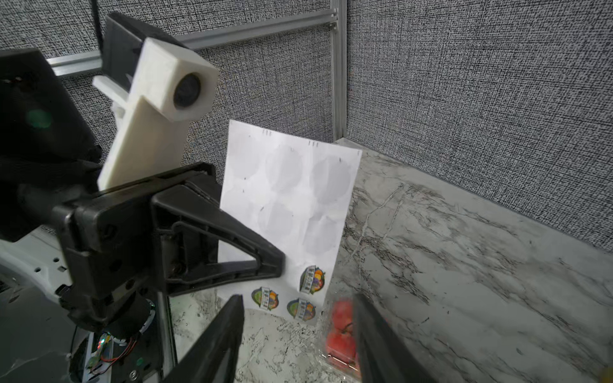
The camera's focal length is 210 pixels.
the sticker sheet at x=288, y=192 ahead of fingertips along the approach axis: 1.7in
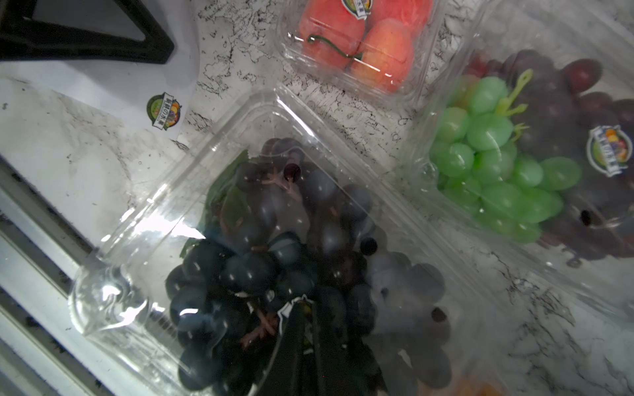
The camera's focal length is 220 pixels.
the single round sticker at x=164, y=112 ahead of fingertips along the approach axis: 4.2in
